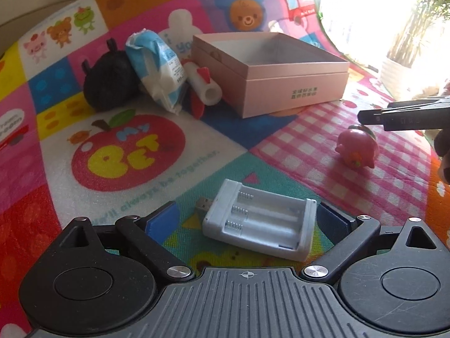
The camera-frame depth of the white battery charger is 16 centimeters.
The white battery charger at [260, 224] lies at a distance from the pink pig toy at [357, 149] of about 13 centimeters.
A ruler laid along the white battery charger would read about 8 centimeters.
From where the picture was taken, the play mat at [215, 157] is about 23 centimeters away.
